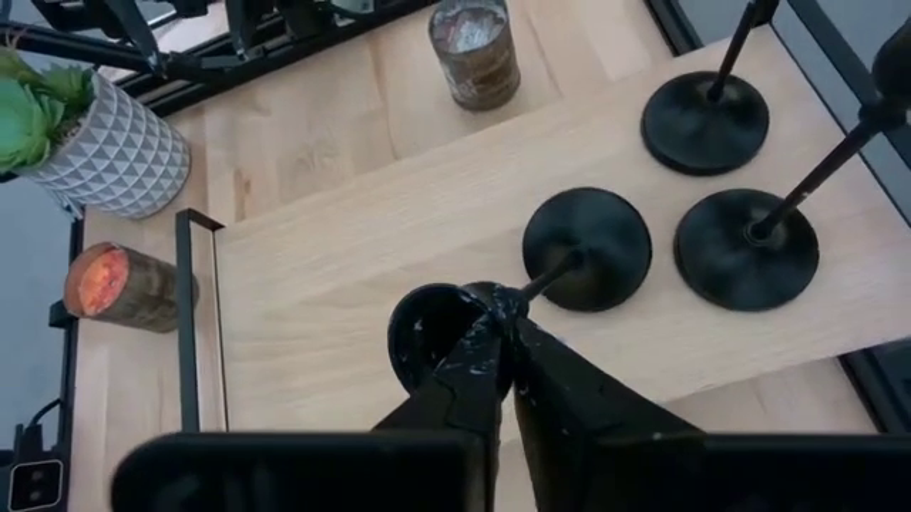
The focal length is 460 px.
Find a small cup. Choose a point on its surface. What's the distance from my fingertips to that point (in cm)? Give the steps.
Where the fingertips would meet: at (502, 339), depth ≈ 10.9 cm
Small cup: at (470, 22), depth ≈ 43.4 cm
Forward = object depth - fingertip depth = 43.4 - 10.9 = 32.5 cm
Right of the fingertips ≈ 0.1 cm
Down from the fingertips ≈ -24.6 cm
Total distance = sqrt(forward^2 + right^2 + down^2) = sqrt(32.5^2 + 0.1^2 + (-24.6)^2) = 40.8 cm
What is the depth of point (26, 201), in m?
0.63
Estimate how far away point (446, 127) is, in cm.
49.6
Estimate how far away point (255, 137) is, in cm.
55.9
